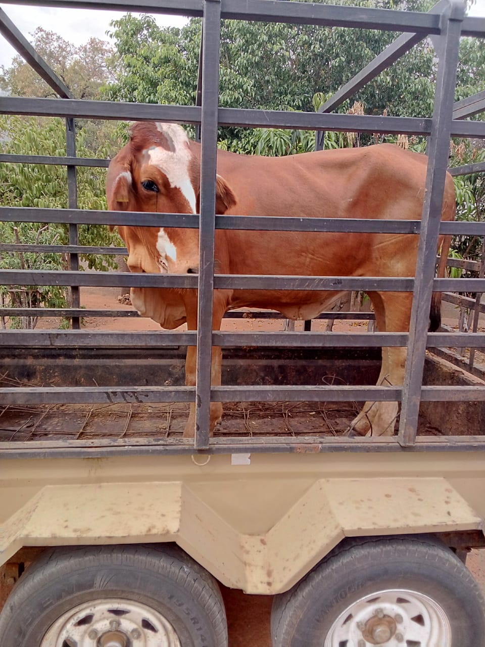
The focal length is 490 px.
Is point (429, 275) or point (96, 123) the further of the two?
point (96, 123)

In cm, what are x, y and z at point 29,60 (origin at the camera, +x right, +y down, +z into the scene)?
(-129, -160, 296)

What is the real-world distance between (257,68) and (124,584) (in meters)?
10.8

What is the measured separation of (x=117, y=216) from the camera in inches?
75.2

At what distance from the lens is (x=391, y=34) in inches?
426

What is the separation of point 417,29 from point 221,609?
2448mm

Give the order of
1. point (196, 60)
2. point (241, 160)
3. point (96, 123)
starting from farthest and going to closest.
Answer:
point (96, 123), point (196, 60), point (241, 160)

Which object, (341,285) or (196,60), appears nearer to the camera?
(341,285)

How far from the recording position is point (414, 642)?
2123 millimetres

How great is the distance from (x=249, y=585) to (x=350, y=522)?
1.61 feet

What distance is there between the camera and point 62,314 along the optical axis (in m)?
3.89

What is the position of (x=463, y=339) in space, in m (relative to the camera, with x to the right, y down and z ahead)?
(0.97, 0.07, 2.14)

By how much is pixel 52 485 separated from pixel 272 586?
990 mm

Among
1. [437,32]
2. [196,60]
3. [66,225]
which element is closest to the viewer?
[437,32]

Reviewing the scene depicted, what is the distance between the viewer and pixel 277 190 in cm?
357

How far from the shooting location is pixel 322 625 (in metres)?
2.00

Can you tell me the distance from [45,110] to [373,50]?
34.8 feet

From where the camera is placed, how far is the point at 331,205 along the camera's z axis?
3.59 meters

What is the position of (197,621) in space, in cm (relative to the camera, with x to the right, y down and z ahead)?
(-18, 120, 195)

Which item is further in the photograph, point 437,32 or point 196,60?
point 196,60

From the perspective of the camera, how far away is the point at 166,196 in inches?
119

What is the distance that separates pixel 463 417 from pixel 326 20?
8.21 feet

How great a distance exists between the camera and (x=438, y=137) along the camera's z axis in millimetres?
1938
